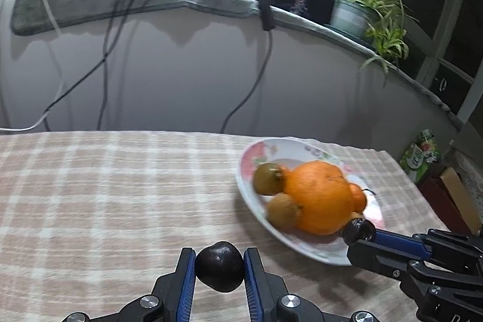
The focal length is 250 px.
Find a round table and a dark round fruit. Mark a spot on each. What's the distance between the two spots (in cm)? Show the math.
Round table: at (86, 207), depth ≈ 19.6 cm
Dark round fruit: at (220, 265), depth ≈ 11.0 cm
Difference in the image plane ≈ 12.2 cm
Depth difference = 19.6 - 11.0 = 8.6 cm
Straight-line distance = √(difference in the image plane² + depth difference²) = √(12.2² + 8.6²) = 14.9 cm
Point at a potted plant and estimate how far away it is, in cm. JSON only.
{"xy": [364, 8], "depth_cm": 37.3}
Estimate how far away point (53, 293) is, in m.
0.135
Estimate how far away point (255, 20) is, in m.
0.347
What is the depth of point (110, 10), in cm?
27.4
